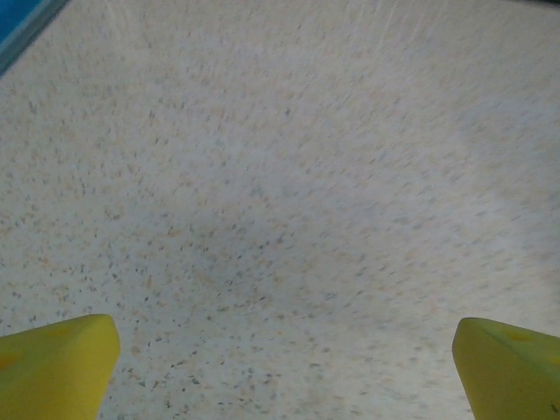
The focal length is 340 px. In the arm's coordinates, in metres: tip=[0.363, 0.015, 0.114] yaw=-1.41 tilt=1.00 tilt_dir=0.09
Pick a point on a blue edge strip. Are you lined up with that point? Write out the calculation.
Blue edge strip: pixel (24, 17)
Spot straight below the gripper: (262, 369)
Offset right in the picture ≈ -0.239 m
Offset up in the picture ≈ 0.297 m
Picture right, in the arm's axes = (cos(yaw), sin(yaw)) = (cos(-1.41), sin(-1.41)) = (0.160, -0.987)
Picture up, in the arm's axes = (-sin(yaw), cos(yaw)) = (0.987, 0.160)
Move = offset right · picture right + offset up · picture up = -0.239 · (0.160, -0.987) + 0.297 · (0.987, 0.160) = (0.255, 0.283) m
New position = tip + move = (0.363, 0.015) + (0.255, 0.283) = (0.618, 0.298) m
Distance to move = √(0.255² + 0.283²) = 0.381 m
Lined up (within 0.02 m)? 0.381 ≥ 0.02, so no
